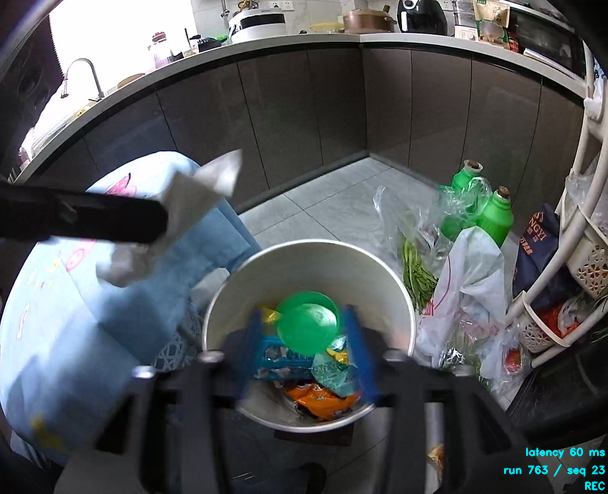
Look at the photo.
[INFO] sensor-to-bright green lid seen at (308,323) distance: 124 mm
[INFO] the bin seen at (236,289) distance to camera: 247 mm
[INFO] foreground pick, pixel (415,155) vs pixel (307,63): Pixel (307,63)
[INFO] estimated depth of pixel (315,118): 1020 mm
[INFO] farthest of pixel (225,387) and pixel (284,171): Pixel (284,171)
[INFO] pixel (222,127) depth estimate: 819 mm
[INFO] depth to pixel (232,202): 1061 mm
